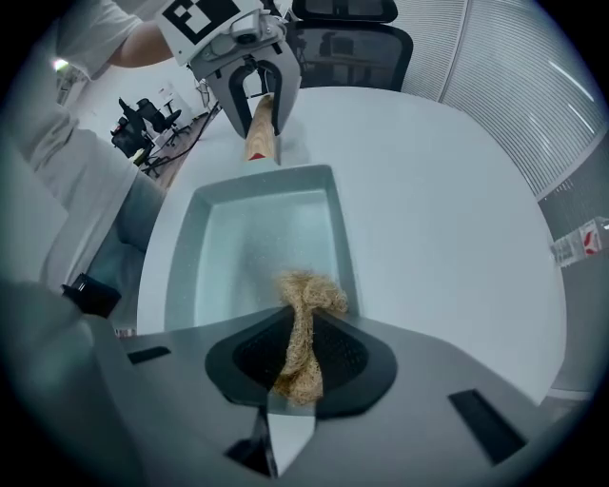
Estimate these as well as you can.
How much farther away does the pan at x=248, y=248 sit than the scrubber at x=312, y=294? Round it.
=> 3 cm
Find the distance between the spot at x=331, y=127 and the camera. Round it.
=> 21 cm
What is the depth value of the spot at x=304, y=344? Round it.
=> 9 cm
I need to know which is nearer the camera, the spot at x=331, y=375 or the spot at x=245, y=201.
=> The spot at x=331, y=375
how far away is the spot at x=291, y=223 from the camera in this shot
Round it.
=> 14 cm
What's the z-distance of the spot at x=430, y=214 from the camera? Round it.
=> 13 cm
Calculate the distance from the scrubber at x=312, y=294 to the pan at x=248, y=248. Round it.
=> 8 cm
